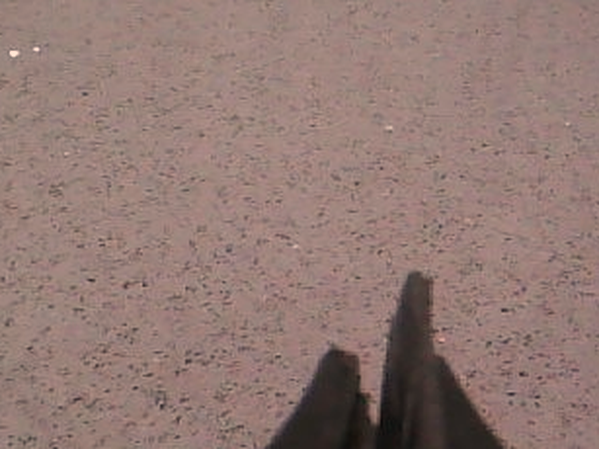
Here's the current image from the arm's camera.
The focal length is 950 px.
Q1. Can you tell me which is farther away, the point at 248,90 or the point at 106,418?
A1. the point at 248,90

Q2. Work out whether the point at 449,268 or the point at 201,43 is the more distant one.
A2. the point at 201,43

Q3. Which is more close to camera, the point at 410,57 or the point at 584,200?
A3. the point at 584,200

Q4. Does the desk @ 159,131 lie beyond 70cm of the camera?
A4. no

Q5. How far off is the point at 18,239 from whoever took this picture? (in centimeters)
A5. 41.5cm

